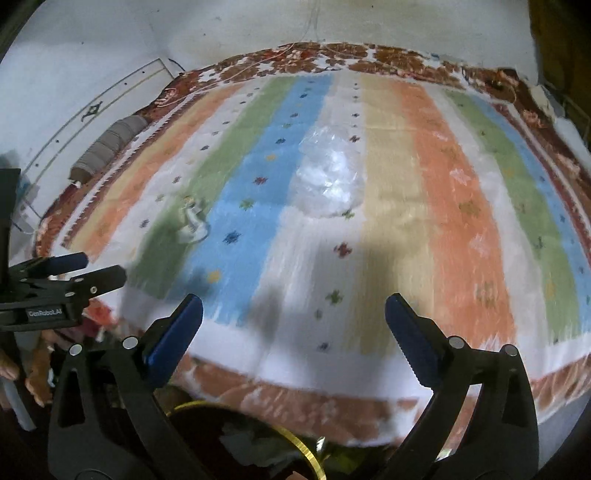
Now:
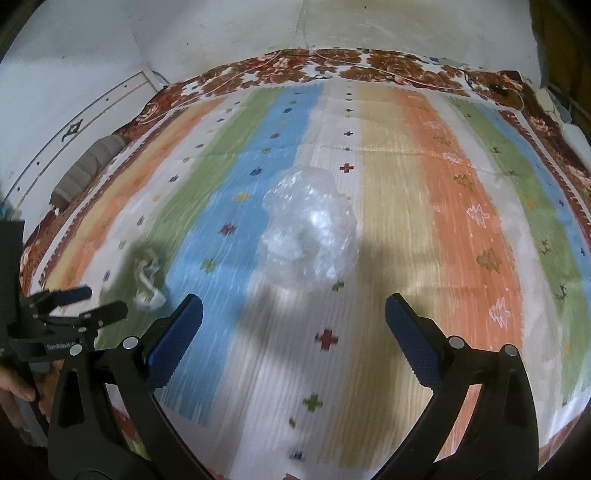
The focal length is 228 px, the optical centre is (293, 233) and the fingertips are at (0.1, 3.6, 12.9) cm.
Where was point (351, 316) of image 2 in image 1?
[360, 236]
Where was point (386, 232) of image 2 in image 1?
[385, 182]
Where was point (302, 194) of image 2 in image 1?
[327, 138]
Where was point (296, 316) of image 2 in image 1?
[319, 235]
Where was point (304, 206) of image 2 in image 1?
[328, 148]
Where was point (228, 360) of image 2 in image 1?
[266, 268]
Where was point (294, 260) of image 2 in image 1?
[319, 187]
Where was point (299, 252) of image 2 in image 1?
[324, 182]
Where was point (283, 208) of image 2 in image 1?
[313, 149]
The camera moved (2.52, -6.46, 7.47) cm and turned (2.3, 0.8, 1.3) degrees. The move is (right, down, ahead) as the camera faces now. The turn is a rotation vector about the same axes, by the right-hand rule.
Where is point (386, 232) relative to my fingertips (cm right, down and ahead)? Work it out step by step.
In image 1: (385, 182)
Lens distortion: too large to triangulate
Estimated depth ≈ 24.1 cm
Right of the camera ≈ 10.5 cm
Down from the camera ≈ -0.2 cm
From the fingertips = (right, down, depth) − fingertips = (10.5, -0.2, 24.1) − (0.1, 3.6, 12.9) = (10.4, -3.8, 11.2) cm
If I closed now, would that point be between the fingertips? no
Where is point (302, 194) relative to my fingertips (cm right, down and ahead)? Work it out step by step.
In image 1: (327, 138)
Lens distortion: too large to triangulate
Estimated depth ≈ 16.5 cm
Right of the camera = (x − centre x) × depth / focal length = (302 − 293) × 16.5 / 228 = 0.7 cm
Down from the camera = (y − centre y) × depth / focal length = (194 − 233) × 16.5 / 228 = -2.8 cm
From the fingertips = (right, down, depth) − fingertips = (0.7, -2.8, 16.5) − (0.1, 3.6, 12.9) = (0.6, -6.4, 3.6) cm
If I closed now, would that point be between the fingertips? no
